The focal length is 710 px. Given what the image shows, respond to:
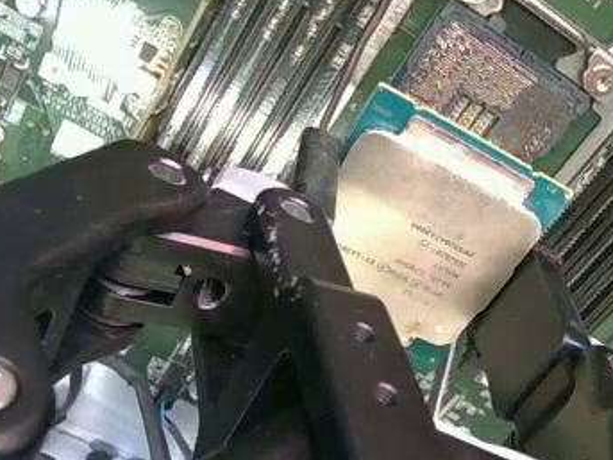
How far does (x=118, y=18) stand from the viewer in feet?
0.68

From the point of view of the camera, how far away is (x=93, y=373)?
28.8 cm

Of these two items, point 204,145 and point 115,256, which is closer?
point 115,256

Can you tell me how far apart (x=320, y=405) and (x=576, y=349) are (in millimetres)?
63

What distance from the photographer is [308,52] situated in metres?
0.20

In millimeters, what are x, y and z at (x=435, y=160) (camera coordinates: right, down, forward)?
(25, -13, 134)

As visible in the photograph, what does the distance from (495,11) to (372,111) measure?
81mm

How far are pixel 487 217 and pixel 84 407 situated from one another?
0.22 metres

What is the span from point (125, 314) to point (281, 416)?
0.03 metres

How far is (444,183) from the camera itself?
0.14m

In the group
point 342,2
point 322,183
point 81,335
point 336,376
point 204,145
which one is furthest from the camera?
point 204,145

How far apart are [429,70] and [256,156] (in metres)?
0.06

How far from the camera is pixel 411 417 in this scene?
7.5 cm

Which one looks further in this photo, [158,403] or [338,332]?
[158,403]

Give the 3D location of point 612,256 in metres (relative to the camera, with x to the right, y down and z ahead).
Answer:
(0.101, 0.009, 0.226)

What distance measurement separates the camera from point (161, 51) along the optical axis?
0.21 metres

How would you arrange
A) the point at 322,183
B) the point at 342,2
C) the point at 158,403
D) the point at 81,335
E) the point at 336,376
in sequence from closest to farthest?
the point at 336,376, the point at 81,335, the point at 322,183, the point at 342,2, the point at 158,403

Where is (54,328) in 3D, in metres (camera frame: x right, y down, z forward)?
(-0.030, 0.012, 0.088)

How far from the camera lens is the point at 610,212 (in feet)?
0.72

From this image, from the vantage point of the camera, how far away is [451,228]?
0.14 meters

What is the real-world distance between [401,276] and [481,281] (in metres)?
0.02

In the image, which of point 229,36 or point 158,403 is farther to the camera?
point 158,403

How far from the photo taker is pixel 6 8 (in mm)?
210
